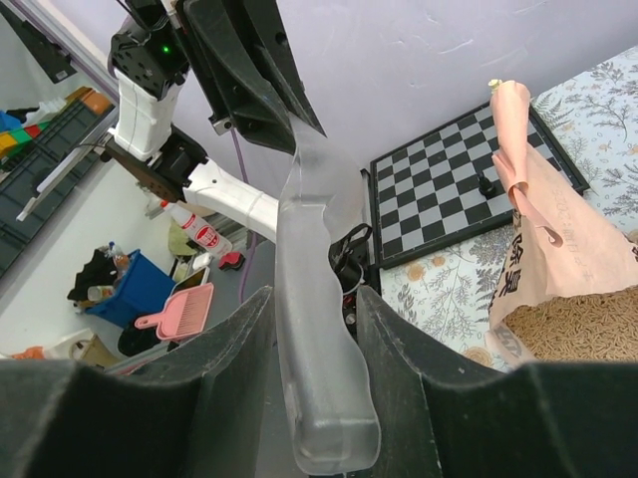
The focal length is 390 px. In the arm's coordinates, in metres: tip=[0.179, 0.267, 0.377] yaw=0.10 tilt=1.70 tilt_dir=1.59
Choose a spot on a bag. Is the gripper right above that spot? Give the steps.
Bag: at (596, 268)
Going straight down, the gripper lands at: (315, 293)
Offset right in the image ≈ 0.111 m
Offset up in the image ≈ 0.067 m
Image right, in the arm's axes = (cos(yaw), sin(yaw)) = (cos(0.10), sin(0.10)) = (0.995, 0.100)
Image up, in the arm's axes = (-sin(yaw), cos(yaw)) = (-0.100, 0.995)
Move = offset right × image right + offset up × image up = 0.111 × (0.995, 0.100) + 0.067 × (-0.100, 0.995) = (0.104, 0.078) m
Target = tip + move = (0.179, 0.267) + (0.104, 0.078) = (0.283, 0.345) m
Length of the move = √(0.104² + 0.078²) = 0.130 m
Lined up (within 0.02 m)? 0.130 ≥ 0.02, so no
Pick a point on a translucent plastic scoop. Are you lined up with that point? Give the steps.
Translucent plastic scoop: at (333, 422)
Going straight down, the gripper lands at: (315, 293)
Offset right in the image ≈ 0.013 m
Offset up in the image ≈ -0.056 m
Image right, in the arm's axes = (cos(yaw), sin(yaw)) = (cos(0.10), sin(0.10)) = (0.995, 0.100)
Image up, in the arm's axes = (-sin(yaw), cos(yaw)) = (-0.100, 0.995)
Move = offset right × image right + offset up × image up = 0.013 × (0.995, 0.100) + (-0.056) × (-0.100, 0.995) = (0.019, -0.054) m
Target = tip + move = (0.179, 0.267) + (0.019, -0.054) = (0.198, 0.213) m
Length of the move = √(0.019² + (-0.054)²) = 0.057 m
Lined up (within 0.02 m)? 0.057 ≥ 0.02, so no
